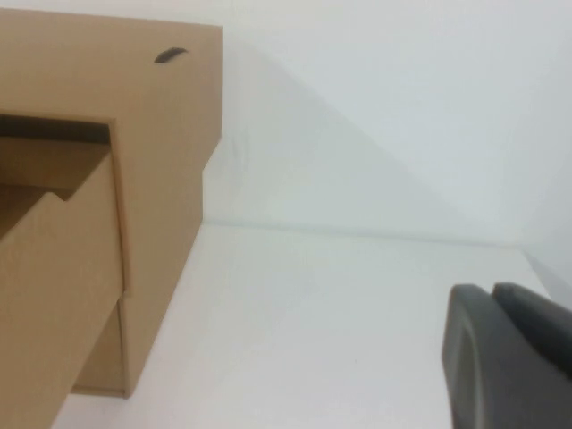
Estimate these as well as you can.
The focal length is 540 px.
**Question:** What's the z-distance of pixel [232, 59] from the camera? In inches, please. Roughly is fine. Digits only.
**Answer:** 27

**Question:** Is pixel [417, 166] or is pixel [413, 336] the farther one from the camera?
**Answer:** pixel [417, 166]

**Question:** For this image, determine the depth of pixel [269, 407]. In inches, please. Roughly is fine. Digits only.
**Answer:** 20

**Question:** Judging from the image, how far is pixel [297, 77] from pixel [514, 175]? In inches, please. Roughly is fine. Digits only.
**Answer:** 13

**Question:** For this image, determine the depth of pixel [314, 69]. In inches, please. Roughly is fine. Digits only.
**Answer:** 27

